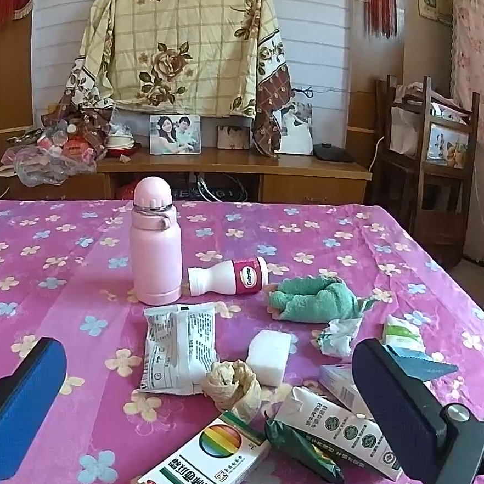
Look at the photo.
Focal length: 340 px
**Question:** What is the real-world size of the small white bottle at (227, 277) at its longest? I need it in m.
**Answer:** 0.111 m

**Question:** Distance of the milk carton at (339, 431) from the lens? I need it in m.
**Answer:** 0.218 m

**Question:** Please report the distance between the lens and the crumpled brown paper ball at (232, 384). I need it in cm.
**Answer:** 27.7 cm

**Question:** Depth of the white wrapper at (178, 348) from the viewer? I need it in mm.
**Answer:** 339 mm

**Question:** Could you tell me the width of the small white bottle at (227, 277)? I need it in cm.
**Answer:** 4.7 cm

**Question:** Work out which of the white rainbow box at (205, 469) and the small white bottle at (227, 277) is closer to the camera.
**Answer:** The white rainbow box

